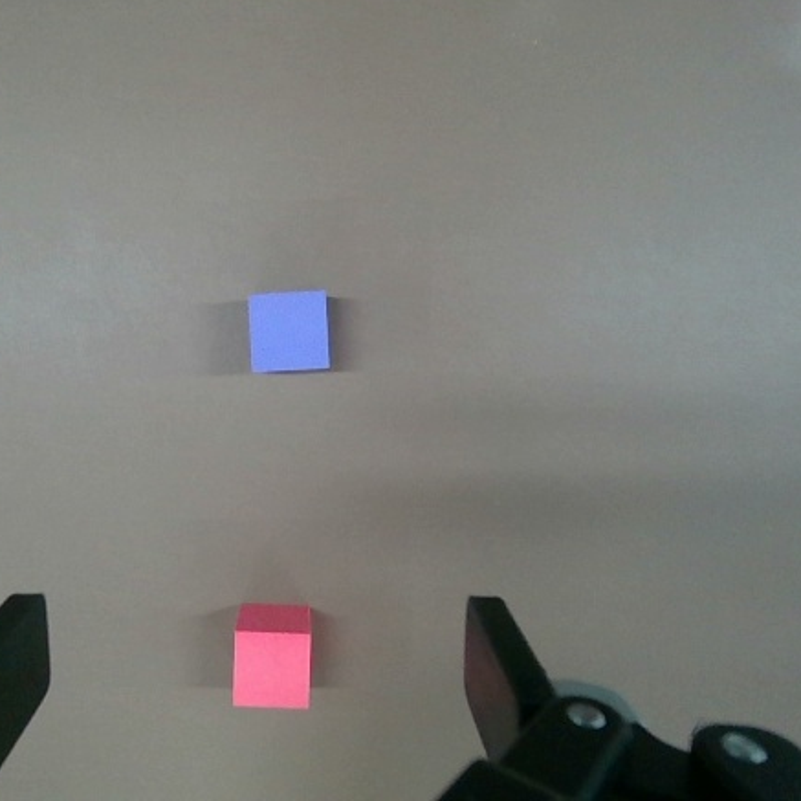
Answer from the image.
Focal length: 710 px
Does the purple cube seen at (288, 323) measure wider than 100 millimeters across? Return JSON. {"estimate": false}
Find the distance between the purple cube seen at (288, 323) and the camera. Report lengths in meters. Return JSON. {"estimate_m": 0.551}
